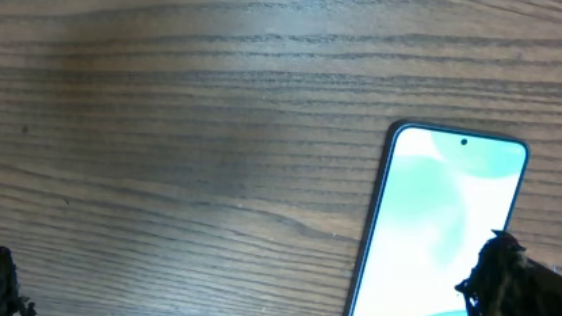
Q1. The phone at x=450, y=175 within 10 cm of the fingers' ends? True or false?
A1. False.

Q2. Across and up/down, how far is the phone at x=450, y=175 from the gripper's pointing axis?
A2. 11.2 cm right; 5.5 cm down.

